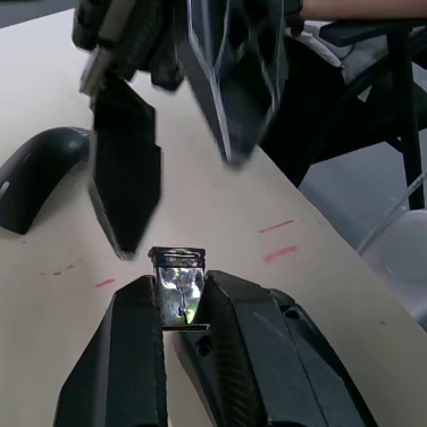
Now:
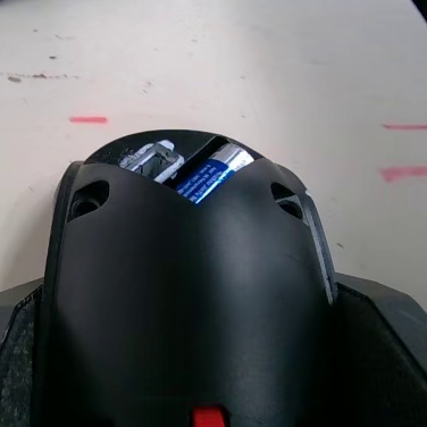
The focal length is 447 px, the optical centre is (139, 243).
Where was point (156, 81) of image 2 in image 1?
hidden
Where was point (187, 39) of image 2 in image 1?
hidden
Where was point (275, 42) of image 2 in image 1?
[189, 202]
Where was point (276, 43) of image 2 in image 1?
[190, 202]
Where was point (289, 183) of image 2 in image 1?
on the gripper
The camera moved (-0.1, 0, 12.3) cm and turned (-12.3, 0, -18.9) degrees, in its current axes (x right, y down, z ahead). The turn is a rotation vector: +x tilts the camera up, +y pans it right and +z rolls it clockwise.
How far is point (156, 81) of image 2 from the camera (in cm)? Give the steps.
In image 1: hidden, so can't triangulate
Estimated depth ≈ 16.2 cm
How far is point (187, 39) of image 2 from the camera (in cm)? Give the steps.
In image 1: hidden, so can't triangulate
Estimated depth ≈ 17.6 cm
